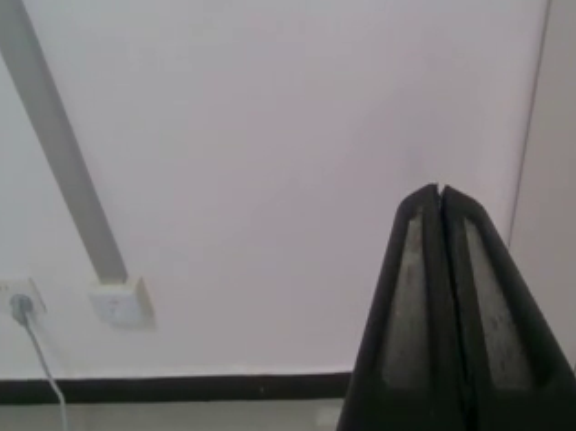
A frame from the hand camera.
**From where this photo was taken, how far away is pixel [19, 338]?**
Around 1079 millimetres.

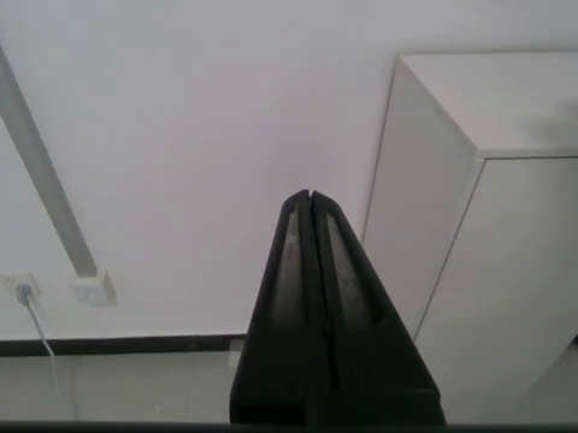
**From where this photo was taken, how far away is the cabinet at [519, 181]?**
Around 422 millimetres.

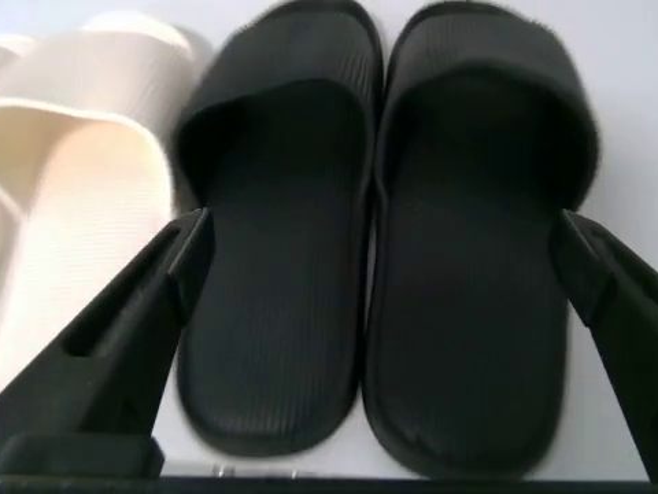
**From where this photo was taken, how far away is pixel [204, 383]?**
Around 202 millimetres.

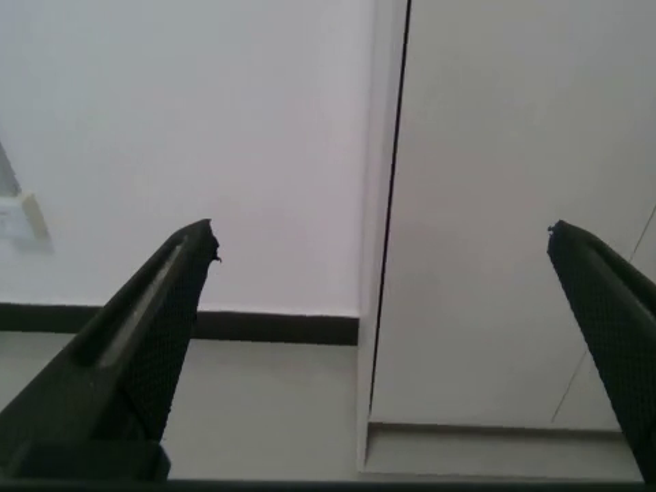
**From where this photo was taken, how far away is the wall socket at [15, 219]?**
Around 768 millimetres.

